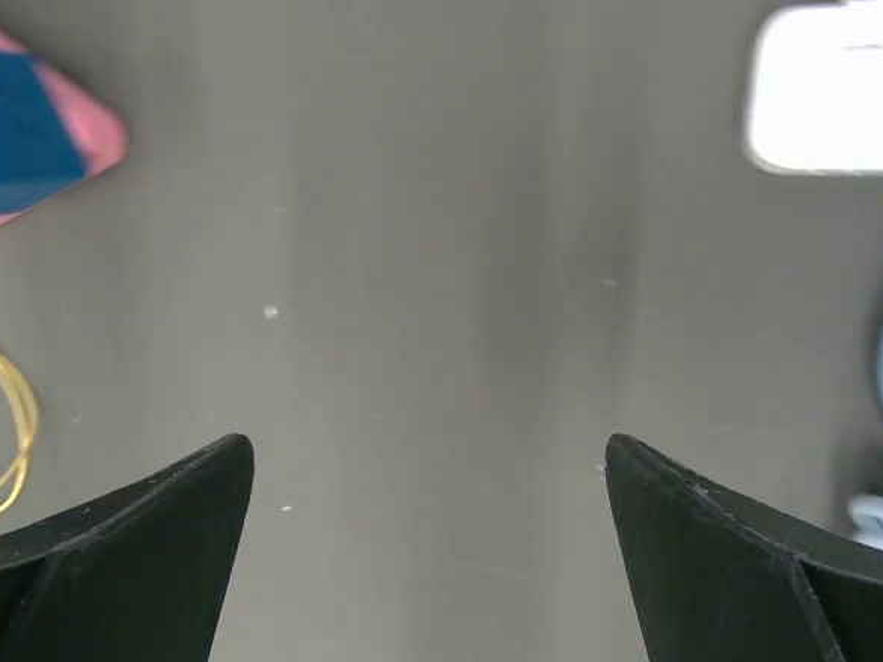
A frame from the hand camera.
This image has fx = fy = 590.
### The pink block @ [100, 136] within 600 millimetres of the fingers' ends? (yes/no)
yes

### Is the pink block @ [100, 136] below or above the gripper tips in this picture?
above

